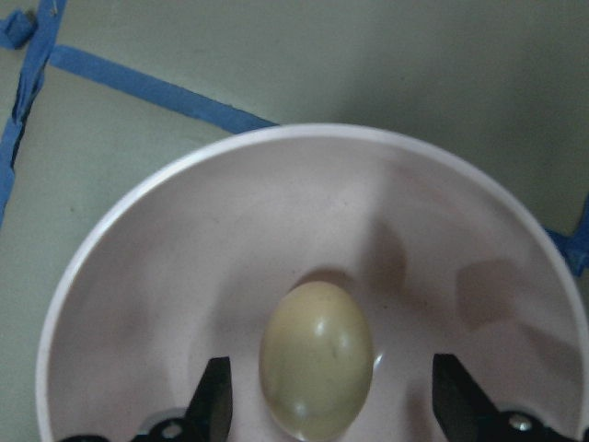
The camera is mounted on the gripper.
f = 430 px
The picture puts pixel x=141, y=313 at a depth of 15 centimetres.
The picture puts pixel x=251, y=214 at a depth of 16 centimetres.
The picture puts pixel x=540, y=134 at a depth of 17 centimetres.
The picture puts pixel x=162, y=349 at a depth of 16 centimetres.
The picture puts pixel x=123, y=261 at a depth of 14 centimetres.
